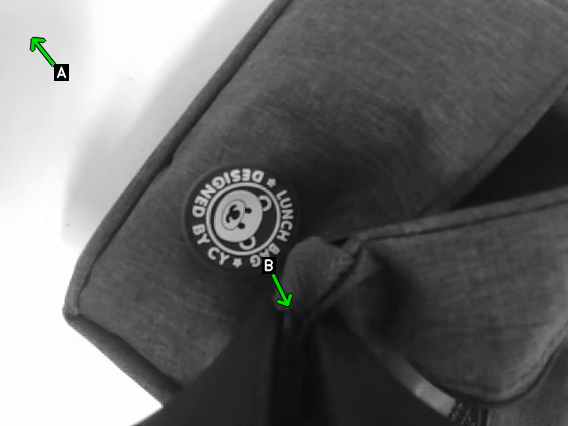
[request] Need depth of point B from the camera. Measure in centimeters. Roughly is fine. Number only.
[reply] 10
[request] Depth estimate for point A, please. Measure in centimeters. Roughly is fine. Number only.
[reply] 19
